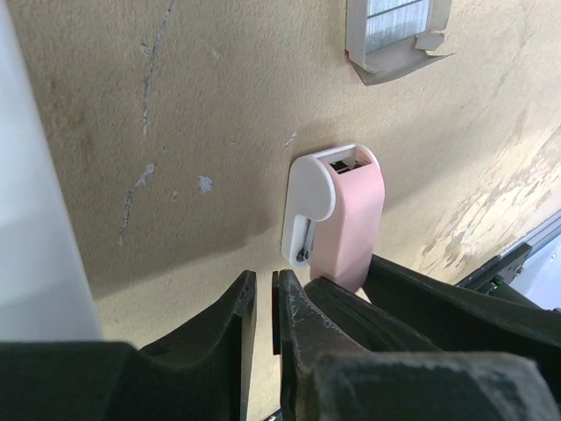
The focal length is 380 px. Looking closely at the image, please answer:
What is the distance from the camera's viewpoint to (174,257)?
143 mm

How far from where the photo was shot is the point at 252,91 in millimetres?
123

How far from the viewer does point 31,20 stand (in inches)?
3.21

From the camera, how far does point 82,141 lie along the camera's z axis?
0.10 m

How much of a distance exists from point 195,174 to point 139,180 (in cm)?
1.9

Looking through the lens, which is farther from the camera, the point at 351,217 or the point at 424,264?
the point at 424,264

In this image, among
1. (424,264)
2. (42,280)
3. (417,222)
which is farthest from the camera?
(424,264)

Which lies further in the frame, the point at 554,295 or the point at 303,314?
the point at 554,295

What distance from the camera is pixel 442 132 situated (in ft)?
0.68

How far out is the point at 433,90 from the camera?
0.594 ft

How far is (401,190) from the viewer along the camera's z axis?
217 mm

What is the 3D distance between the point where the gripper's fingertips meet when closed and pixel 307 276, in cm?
4.6

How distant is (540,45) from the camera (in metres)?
0.22

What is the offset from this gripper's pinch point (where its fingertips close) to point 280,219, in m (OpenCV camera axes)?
(0.004, -0.022, 0.019)

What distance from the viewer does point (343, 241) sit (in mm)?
143

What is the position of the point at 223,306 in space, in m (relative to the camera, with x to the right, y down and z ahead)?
(-0.015, 0.026, 0.102)

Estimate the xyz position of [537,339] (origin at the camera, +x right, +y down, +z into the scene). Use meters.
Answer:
(0.082, 0.041, 0.117)

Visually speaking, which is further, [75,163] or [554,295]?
[554,295]

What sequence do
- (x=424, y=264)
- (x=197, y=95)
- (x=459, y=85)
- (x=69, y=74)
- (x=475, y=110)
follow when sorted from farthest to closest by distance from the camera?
(x=424, y=264) → (x=475, y=110) → (x=459, y=85) → (x=197, y=95) → (x=69, y=74)

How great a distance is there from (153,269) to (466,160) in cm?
20.8

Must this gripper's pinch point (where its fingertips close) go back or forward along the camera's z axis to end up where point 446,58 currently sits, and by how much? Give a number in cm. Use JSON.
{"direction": "forward", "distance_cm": 2.5}

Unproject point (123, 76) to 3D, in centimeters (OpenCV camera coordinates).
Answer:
(-4.1, -3.4, 9.8)

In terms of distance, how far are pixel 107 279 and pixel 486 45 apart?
0.20 m

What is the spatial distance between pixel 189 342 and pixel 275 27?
0.09m

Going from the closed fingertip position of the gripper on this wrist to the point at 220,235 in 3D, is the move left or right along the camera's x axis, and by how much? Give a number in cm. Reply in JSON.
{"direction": "left", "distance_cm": 2.0}

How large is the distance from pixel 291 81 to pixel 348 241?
63 millimetres

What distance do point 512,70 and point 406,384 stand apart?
0.24m
